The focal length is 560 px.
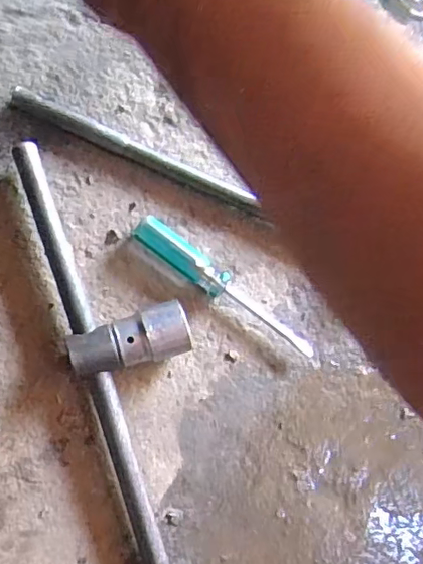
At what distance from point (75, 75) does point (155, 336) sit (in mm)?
236

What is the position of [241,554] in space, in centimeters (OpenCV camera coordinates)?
(2.6, 23.0, 46.0)

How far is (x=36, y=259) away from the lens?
45.5 cm

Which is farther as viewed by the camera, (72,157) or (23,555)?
(72,157)

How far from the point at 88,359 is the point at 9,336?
0.075 metres

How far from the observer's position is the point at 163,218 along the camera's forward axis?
1.596ft

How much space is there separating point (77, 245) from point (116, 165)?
2.96 inches

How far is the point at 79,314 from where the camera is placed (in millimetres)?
434

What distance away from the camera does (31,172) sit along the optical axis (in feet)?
1.451

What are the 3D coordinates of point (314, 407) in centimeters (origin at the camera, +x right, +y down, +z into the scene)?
(9.0, 11.0, 49.3)

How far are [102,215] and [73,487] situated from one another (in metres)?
0.227

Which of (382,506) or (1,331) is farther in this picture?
(382,506)

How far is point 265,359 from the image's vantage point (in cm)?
49.2

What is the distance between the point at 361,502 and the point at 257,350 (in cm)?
16.1

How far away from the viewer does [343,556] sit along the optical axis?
0.480 meters

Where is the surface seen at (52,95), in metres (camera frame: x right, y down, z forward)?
(-0.133, -0.155, 0.479)

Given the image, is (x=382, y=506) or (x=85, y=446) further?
(x=382, y=506)

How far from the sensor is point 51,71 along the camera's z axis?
0.483 m

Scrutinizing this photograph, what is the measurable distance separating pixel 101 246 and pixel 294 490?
268mm

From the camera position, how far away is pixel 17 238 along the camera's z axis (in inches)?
17.85

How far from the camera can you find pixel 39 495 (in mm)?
431
